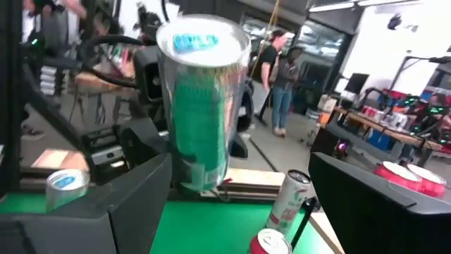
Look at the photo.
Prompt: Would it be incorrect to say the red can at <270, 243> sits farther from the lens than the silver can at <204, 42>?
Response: no

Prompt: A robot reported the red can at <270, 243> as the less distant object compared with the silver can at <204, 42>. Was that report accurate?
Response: no

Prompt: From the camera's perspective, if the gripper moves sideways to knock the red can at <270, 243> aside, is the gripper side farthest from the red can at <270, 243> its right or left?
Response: left

